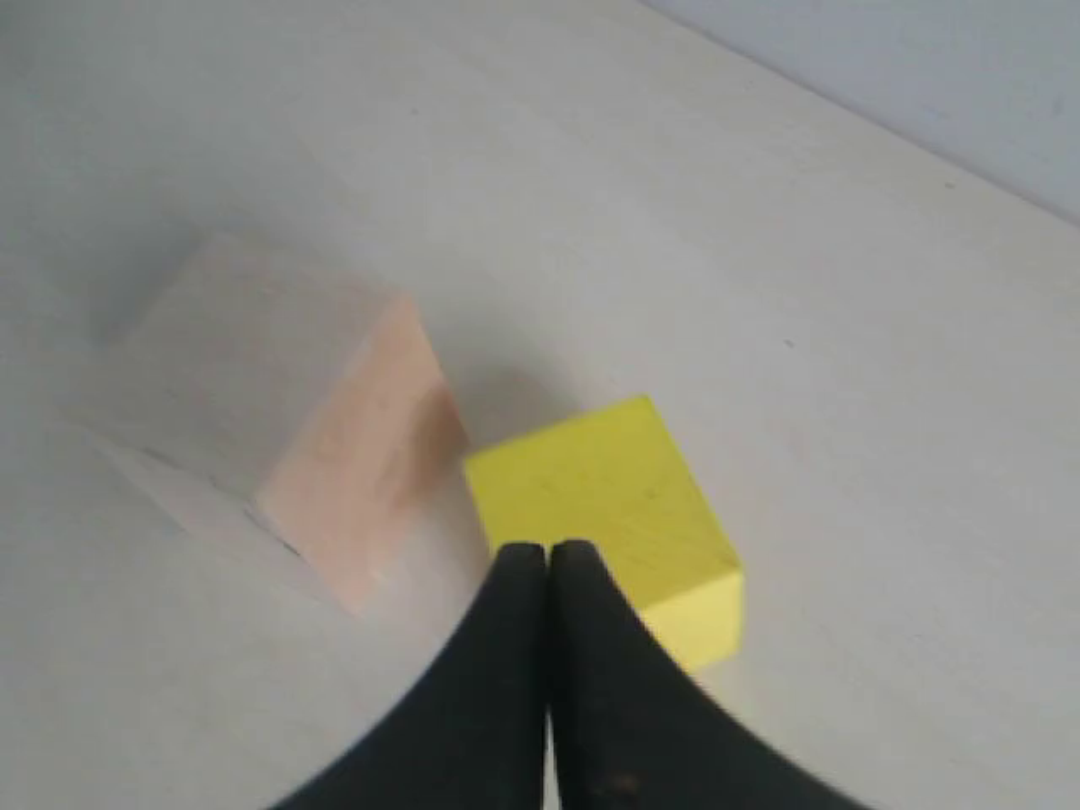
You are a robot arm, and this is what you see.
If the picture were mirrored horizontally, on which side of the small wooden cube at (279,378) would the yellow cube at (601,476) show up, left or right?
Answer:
left
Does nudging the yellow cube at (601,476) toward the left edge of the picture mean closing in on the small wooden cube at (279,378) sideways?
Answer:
yes
